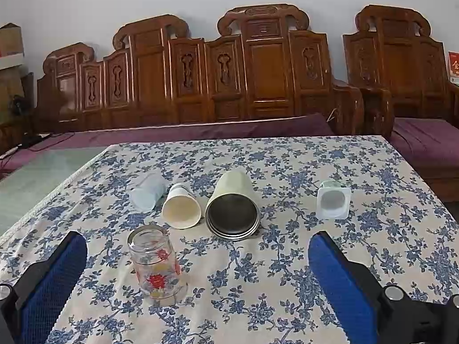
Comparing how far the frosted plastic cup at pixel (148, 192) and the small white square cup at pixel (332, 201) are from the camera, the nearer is the small white square cup.
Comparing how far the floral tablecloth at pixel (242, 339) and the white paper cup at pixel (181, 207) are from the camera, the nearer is the floral tablecloth.
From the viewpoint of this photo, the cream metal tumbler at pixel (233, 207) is 46.2 centimetres away.
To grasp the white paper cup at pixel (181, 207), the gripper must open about 7.3 centimetres.
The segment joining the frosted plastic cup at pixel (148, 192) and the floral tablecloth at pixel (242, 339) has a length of 36.5 centimetres.
